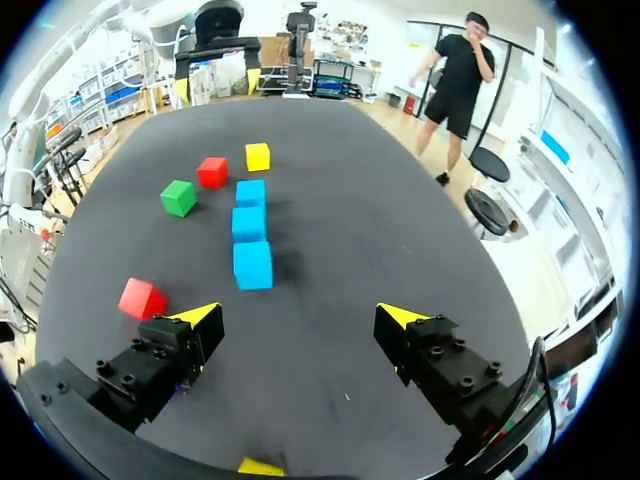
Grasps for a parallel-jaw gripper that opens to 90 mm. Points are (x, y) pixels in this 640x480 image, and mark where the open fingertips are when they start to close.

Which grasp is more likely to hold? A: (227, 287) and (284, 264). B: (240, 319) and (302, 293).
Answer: A

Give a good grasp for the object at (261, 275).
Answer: [[226, 272], [284, 269]]

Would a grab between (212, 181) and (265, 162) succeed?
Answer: No

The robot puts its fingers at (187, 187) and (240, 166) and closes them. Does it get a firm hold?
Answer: Yes

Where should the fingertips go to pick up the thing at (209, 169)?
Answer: [[191, 185], [236, 168]]

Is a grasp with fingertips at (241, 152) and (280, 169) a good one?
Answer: Yes

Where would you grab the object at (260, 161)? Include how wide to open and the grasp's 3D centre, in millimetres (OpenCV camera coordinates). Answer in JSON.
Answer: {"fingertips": [[240, 163], [275, 159]], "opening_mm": 52, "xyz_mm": [-71, -104, 290]}

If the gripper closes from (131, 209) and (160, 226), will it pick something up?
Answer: No

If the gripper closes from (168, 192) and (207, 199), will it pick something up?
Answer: Yes

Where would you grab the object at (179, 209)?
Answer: [[158, 199], [203, 210]]

